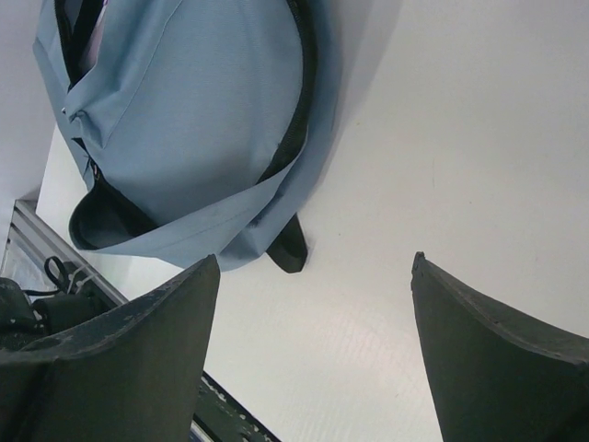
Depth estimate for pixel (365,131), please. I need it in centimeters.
30.6 centimeters

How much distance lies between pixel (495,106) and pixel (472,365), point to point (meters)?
0.213 meters

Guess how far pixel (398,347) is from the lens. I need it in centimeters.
28.3 centimeters

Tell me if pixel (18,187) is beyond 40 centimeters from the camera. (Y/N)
Y

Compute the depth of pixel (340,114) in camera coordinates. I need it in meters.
0.320 meters

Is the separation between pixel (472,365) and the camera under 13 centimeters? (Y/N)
Y

